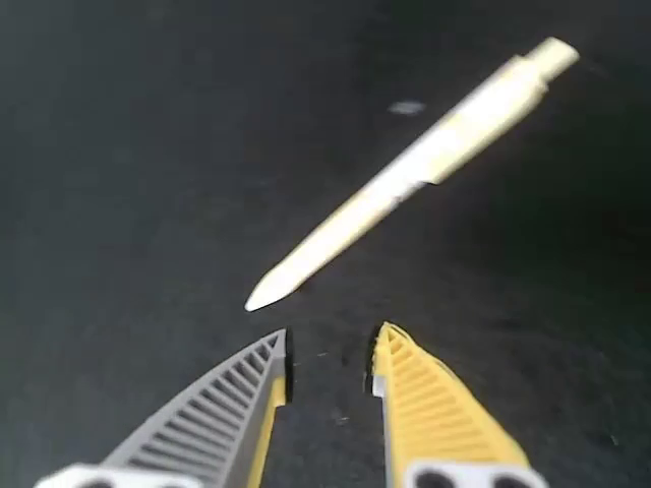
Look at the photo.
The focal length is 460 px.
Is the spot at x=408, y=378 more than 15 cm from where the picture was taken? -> No.
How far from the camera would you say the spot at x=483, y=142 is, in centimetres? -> 16.8 cm.
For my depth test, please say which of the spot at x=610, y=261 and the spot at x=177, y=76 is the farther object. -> The spot at x=177, y=76.
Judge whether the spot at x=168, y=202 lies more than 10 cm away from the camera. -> Yes.
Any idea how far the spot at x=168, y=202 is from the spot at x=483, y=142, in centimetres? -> 14.7 cm.
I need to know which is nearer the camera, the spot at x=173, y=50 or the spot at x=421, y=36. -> The spot at x=421, y=36.
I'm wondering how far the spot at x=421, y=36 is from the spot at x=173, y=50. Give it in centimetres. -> 11.6 cm.
